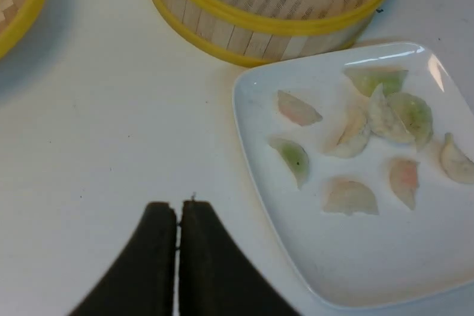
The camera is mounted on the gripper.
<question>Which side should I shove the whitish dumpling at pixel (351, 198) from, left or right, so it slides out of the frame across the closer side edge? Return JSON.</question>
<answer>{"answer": "left"}</answer>
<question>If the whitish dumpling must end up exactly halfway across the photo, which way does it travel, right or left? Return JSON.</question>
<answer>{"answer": "left"}</answer>
